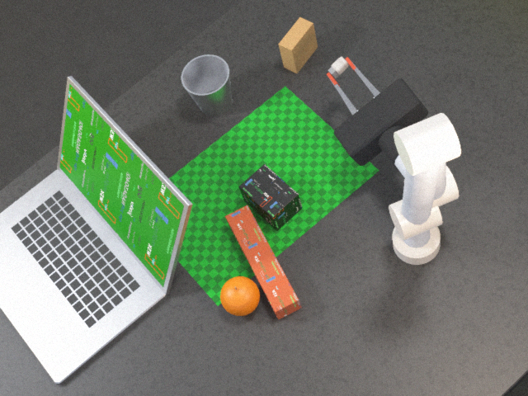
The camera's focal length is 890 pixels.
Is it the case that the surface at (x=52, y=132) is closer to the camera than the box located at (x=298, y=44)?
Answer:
no
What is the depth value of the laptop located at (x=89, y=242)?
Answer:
1.59 metres
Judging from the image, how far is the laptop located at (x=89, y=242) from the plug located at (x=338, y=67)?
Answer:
0.54 metres
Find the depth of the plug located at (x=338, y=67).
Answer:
1.53 metres
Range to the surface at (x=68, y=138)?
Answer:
1.60 metres
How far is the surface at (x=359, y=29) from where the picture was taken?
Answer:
1.72 metres
